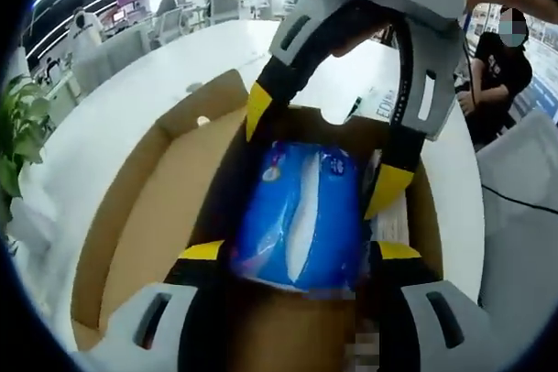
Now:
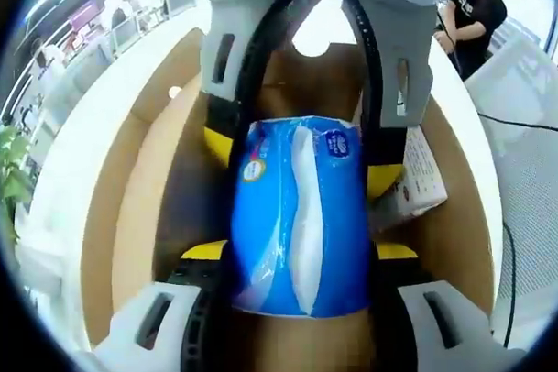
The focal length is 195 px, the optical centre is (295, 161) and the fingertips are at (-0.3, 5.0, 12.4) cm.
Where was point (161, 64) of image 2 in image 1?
[196, 92]
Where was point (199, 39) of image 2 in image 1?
[235, 80]
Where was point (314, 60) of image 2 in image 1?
[333, 127]
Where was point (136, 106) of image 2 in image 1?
[163, 120]
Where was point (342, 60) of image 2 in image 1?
[357, 130]
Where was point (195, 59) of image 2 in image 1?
[229, 98]
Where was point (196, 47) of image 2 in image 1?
[232, 86]
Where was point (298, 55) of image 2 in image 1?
[321, 120]
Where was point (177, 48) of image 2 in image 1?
[214, 81]
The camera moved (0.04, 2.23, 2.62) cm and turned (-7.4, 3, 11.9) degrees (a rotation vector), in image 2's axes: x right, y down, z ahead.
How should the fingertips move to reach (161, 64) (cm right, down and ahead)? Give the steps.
Same point in image 1: (196, 92)
Lens distortion: too large to triangulate
Depth by eye ≈ 14.3 cm
Right of the camera ≈ -13.4 cm
Down from the camera ≈ -9.7 cm
Offset = (right, down, depth) - fingertips = (-13.4, -9.7, 14.3) - (-0.3, 5.0, 12.4) = (-13.1, -14.7, 1.9) cm
Between the fingers? no
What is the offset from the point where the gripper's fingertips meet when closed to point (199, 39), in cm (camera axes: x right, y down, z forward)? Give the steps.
Same point in image 1: (235, 80)
Lens distortion: too large to triangulate
Depth by eye ≈ 13.2 cm
Right of the camera ≈ -8.5 cm
Down from the camera ≈ -10.7 cm
Offset = (right, down, depth) - fingertips = (-8.5, -10.7, 13.2) - (-0.3, 5.0, 12.4) = (-8.2, -15.7, 0.8) cm
Between the fingers? no
